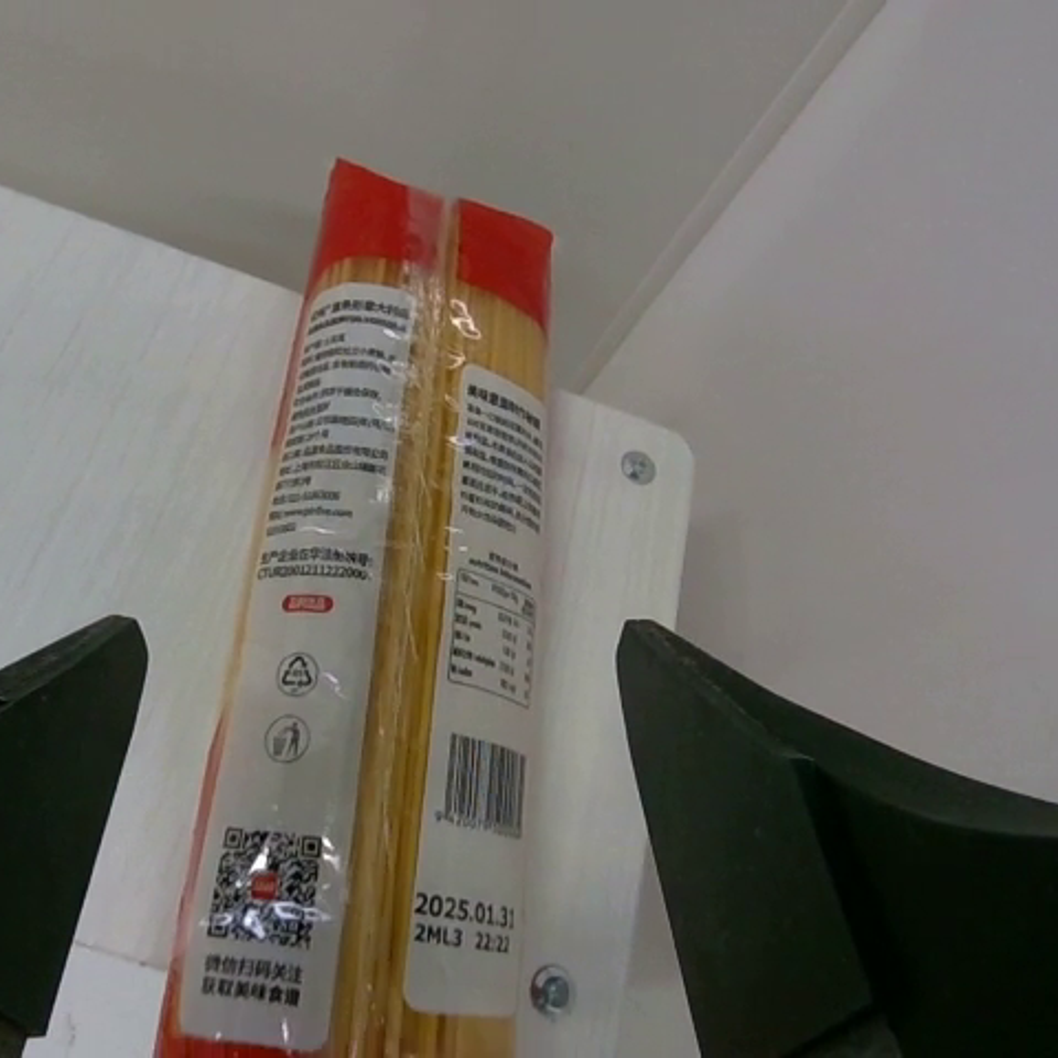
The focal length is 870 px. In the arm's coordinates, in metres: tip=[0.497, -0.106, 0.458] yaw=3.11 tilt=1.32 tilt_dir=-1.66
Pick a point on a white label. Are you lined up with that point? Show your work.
White label: at (272, 880)
Where the gripper would land if lowered straight down: (326, 713)
Gap right in the image ~ -0.010 m
Gap up in the image ~ -0.036 m
Image right, in the arm's axes = (cos(yaw), sin(yaw)) = (cos(3.11), sin(3.11)) = (-1.000, 0.032)
Image up, in the arm's axes = (-sin(yaw), cos(yaw)) = (-0.032, -1.000)
Move = gap right * image right + gap up * image up = -0.010 * (-1.000, 0.032) + (-0.036) * (-0.032, -1.000) = (0.011, 0.036) m
New position = tip + move = (0.497, -0.106) + (0.011, 0.036) = (0.508, -0.070) m
Distance to move = sqrt(0.011**2 + 0.036**2) = 0.038 m
Lined up (within 0.02 m)? 0.038 >= 0.02, so no
